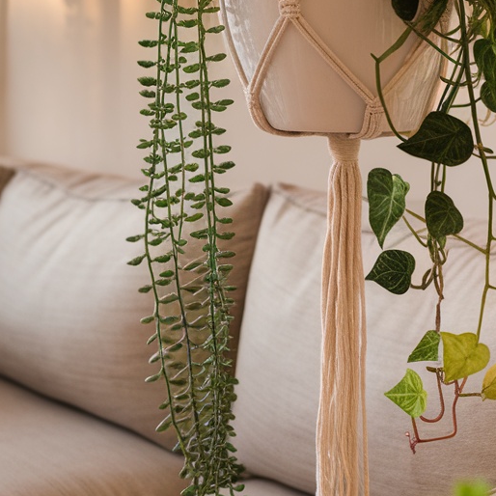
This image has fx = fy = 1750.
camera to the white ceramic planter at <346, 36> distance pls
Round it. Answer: 1.3 m.
